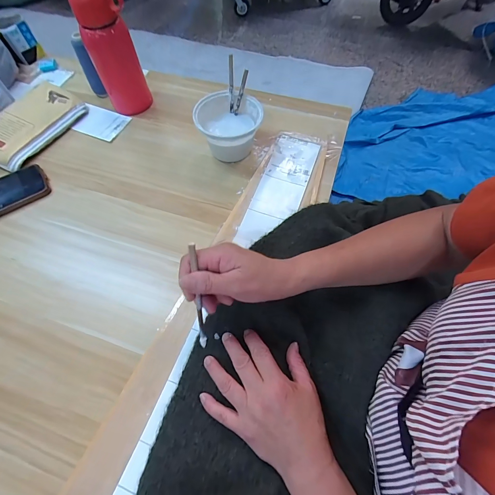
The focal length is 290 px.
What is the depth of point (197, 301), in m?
0.32
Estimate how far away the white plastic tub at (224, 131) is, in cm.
51.4
